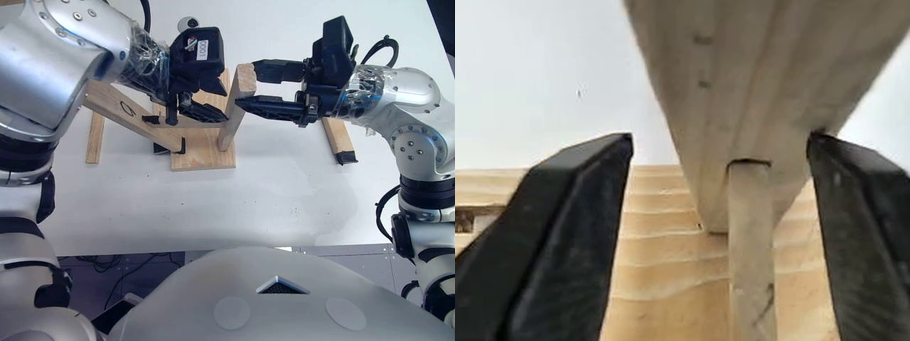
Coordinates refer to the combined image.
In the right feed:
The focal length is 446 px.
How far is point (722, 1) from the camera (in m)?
0.06
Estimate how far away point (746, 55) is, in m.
0.07
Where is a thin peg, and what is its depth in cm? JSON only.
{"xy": [749, 309], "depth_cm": 10.1}
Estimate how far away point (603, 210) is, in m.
0.08
